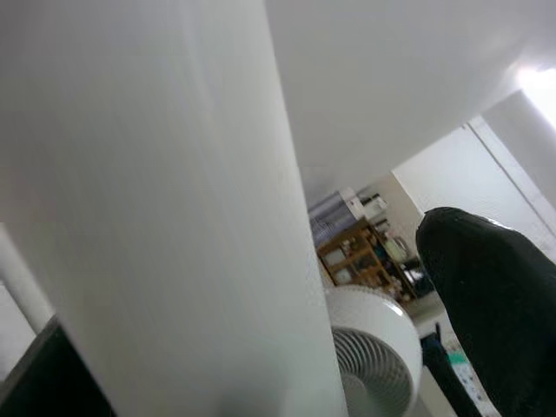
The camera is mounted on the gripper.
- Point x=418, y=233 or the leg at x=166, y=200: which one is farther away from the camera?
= point x=418, y=233
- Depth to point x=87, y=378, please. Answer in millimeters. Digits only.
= 62
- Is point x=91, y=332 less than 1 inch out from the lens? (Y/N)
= N
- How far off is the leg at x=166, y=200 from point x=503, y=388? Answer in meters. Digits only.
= 0.070
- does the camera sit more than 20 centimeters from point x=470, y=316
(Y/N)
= N
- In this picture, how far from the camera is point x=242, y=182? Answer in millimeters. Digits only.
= 62
